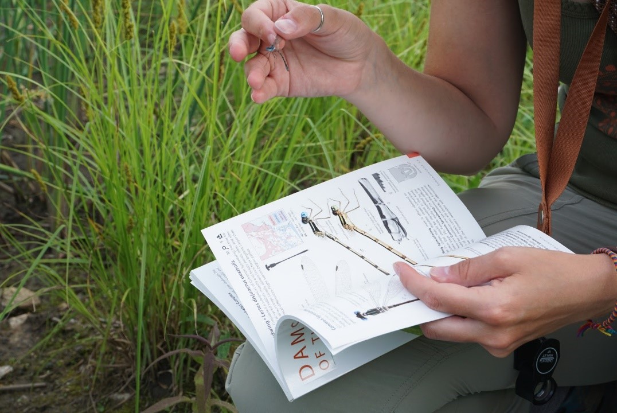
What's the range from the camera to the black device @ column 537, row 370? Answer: Roughly 71.9 cm.
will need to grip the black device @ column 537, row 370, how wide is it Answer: Roughly 2.9 cm.
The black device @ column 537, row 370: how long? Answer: Roughly 5.0 cm.
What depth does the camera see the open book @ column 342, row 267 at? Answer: Roughly 72.6 cm.
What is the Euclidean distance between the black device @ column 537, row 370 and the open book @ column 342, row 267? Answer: Roughly 16.4 cm.
